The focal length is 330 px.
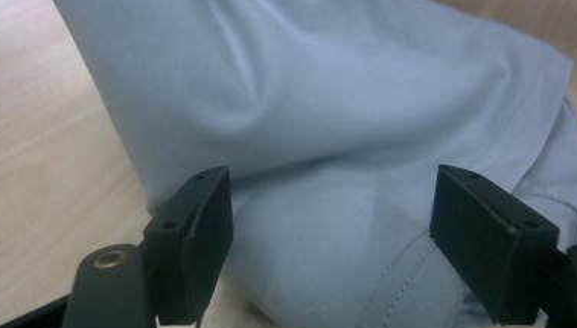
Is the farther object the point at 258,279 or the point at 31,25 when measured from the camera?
the point at 31,25

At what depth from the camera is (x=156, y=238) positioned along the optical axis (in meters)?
0.07

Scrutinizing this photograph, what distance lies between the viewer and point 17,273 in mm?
117

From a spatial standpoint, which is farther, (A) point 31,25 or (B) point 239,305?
(A) point 31,25

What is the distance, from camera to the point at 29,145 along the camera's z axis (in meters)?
0.15

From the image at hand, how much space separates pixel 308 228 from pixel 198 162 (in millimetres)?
47

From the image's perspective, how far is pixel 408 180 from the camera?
13.9 centimetres

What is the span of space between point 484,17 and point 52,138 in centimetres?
27.7

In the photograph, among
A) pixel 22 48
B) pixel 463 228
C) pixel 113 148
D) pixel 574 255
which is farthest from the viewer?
pixel 22 48

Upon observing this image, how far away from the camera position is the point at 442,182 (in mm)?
92

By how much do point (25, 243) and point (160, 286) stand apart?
0.09 meters

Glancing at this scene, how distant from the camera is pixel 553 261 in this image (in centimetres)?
6.3

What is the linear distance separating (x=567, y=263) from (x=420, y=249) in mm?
41

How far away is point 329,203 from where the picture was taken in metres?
0.12

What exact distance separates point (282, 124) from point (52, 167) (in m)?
0.10

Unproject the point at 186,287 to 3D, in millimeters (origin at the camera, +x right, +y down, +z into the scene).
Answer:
(-21, 25, 68)

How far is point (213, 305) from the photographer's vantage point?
0.12 meters

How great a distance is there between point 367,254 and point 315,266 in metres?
0.02

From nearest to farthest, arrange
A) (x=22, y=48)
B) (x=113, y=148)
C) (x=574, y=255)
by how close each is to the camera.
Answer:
1. (x=574, y=255)
2. (x=113, y=148)
3. (x=22, y=48)

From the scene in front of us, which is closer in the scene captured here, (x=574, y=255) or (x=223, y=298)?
(x=574, y=255)

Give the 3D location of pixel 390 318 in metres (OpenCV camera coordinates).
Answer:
(0.028, 0.042, 0.088)

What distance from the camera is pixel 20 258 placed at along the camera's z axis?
0.394 feet

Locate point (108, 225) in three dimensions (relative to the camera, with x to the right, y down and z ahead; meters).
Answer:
(-0.069, 0.024, 0.129)
